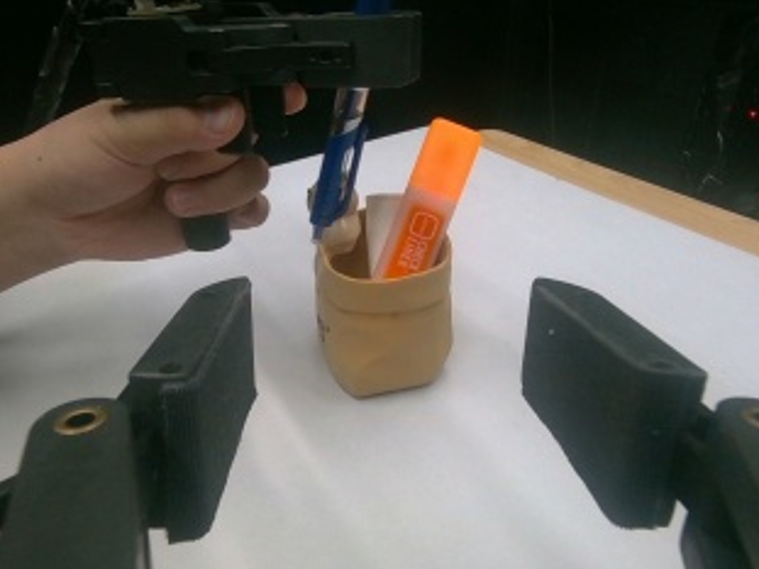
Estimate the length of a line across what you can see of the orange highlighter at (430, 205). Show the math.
True size ~ 2.6 cm
Endpoints: (403, 195), (453, 214)
Size in pixels = sqrt((453 - 403)**2 + (214 - 195)**2) = 53 px
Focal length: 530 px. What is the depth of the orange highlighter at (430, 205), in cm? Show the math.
Distance = focal length * true size / size in pixels = 530 * 2.6 / 53 = 26.0 cm
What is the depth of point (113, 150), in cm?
22.3
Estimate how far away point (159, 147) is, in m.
0.218
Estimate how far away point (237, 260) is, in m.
0.410
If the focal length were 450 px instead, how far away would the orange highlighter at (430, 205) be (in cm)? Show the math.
Distance = focal length * true size / size in pixels = 450 * 2.6 / 53 = 22.1 cm
